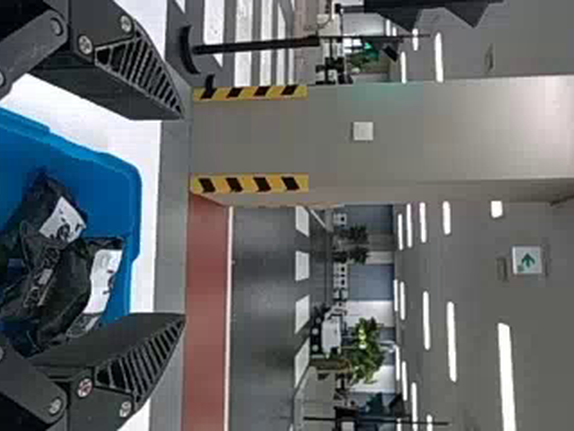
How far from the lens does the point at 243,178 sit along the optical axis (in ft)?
8.540

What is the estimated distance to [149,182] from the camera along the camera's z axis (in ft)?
2.321

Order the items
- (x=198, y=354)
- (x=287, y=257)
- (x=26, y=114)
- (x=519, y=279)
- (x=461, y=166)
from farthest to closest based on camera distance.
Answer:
(x=287, y=257), (x=519, y=279), (x=198, y=354), (x=461, y=166), (x=26, y=114)

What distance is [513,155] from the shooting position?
2.300 meters

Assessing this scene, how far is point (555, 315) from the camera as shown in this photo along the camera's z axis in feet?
9.671

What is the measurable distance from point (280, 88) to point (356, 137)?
622 mm

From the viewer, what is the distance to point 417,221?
8.732 m

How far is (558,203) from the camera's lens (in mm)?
2850

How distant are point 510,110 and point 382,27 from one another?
30.505 feet

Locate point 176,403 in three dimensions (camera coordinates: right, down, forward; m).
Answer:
(-0.667, 1.144, 2.434)

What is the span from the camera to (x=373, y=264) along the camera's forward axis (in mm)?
10956

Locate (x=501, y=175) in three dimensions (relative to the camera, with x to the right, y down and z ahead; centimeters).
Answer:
(132.6, -25.0, 229.6)

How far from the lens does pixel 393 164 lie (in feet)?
7.976

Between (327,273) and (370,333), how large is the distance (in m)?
2.143

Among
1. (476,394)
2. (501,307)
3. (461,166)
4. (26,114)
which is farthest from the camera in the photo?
(476,394)

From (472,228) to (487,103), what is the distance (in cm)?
307.9

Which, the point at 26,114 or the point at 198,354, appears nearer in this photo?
the point at 26,114

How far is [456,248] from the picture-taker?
233.27 inches

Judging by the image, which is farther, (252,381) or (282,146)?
(252,381)

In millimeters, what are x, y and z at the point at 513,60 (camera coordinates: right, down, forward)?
(2240, -1538, 3637)

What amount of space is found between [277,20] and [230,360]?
4687 millimetres

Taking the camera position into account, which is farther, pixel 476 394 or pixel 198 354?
pixel 476 394
